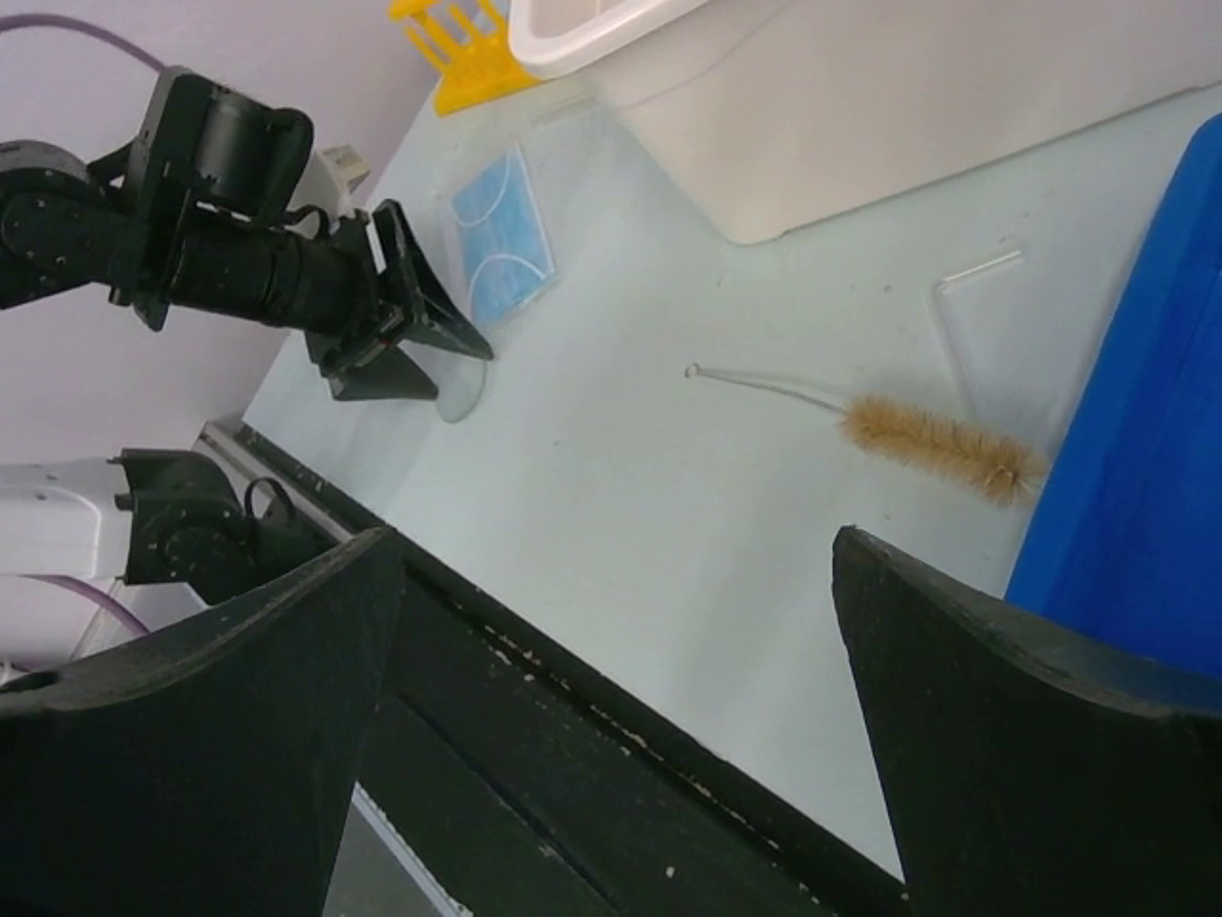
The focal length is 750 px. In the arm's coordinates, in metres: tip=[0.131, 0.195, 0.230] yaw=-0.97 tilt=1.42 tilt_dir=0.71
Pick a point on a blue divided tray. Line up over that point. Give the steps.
Blue divided tray: at (1121, 549)
Going straight down, the gripper lands at: (917, 708)
Offset right in the picture ~ 0.087 m
Offset up in the picture ~ 0.049 m
Picture right, in the arm's axes = (cos(yaw), sin(yaw)) = (cos(-0.97), sin(-0.97)) = (0.565, -0.825)
Picture up, in the arm's axes = (-sin(yaw), cos(yaw)) = (0.825, 0.565)
Move = offset right * picture right + offset up * picture up = 0.087 * (0.565, -0.825) + 0.049 * (0.825, 0.565) = (0.090, -0.044) m
New position = tip + move = (0.131, 0.195) + (0.090, -0.044) = (0.221, 0.151) m
Length of the move = sqrt(0.090**2 + (-0.044)**2) = 0.100 m
Lined up before the move (within 0.02 m)? 0.100 >= 0.02, so no
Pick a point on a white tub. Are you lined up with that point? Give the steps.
White tub: at (791, 113)
Going straight down, the gripper lands at: (917, 708)
Offset right in the picture ~ 0.016 m (measured parallel to the ground, though from here the point appears left of the landing spot)
Offset up in the picture ~ 0.253 m
Picture right, in the arm's axes = (cos(yaw), sin(yaw)) = (cos(-0.97), sin(-0.97)) = (0.565, -0.825)
Picture up, in the arm's axes = (-sin(yaw), cos(yaw)) = (0.825, 0.565)
Move = offset right * picture right + offset up * picture up = 0.016 * (0.565, -0.825) + 0.253 * (0.825, 0.565) = (0.218, 0.130) m
New position = tip + move = (0.131, 0.195) + (0.218, 0.130) = (0.349, 0.325) m
Length of the move = sqrt(0.218**2 + 0.130**2) = 0.254 m
Lined up (within 0.02 m)? 0.254 >= 0.02, so no
